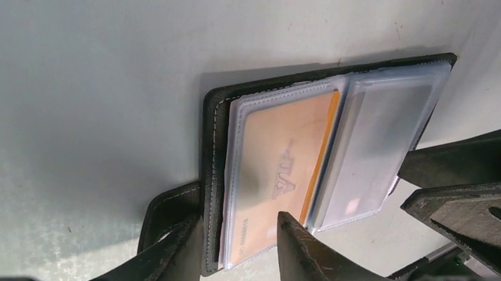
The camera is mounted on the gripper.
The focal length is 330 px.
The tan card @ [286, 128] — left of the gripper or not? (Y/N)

N

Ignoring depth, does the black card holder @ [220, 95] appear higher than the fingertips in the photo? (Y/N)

Y

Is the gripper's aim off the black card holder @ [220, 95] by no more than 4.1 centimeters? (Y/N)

N

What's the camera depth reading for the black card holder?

11.7 centimeters

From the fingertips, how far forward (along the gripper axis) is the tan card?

2.4 centimeters

